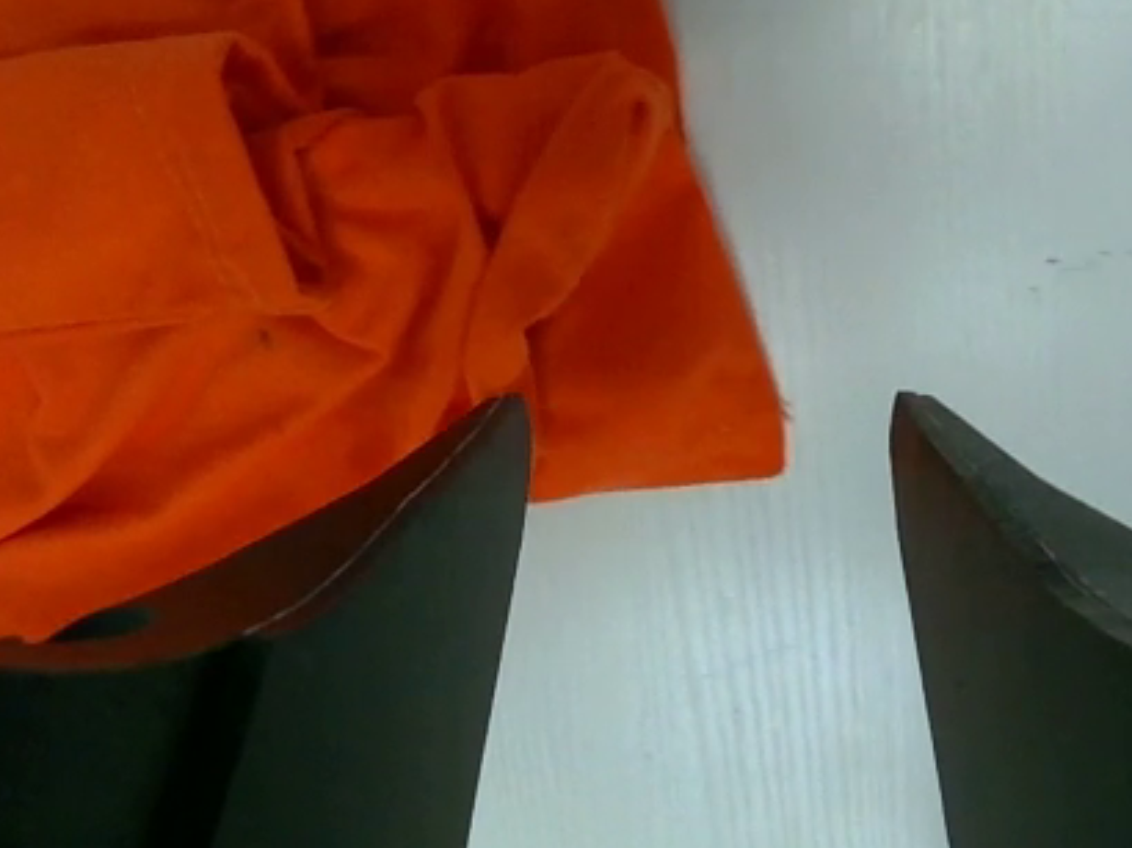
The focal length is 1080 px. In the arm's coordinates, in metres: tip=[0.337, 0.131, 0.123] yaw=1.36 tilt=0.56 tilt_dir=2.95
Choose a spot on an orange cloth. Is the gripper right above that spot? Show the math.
Orange cloth: pixel (211, 205)
Where the gripper would land: (717, 221)
Error right in the image ≈ -0.094 m
Error up in the image ≈ 0.016 m
Image right, in the arm's axes = (cos(yaw), sin(yaw)) = (cos(1.36), sin(1.36)) = (0.209, 0.978)
Image up, in the arm's axes = (-sin(yaw), cos(yaw)) = (-0.978, 0.209)
Move = error right × image right + error up × image up = -0.094 × (0.209, 0.978) + 0.016 × (-0.978, 0.209) = (-0.035, -0.089) m
Target = tip + move = (0.337, 0.131) + (-0.035, -0.089) = (0.302, 0.042) m
Length of the move = √((-0.035)² + (-0.089)²) = 0.096 m
Lined up (within 0.02 m)? 0.096 ≥ 0.02, so no
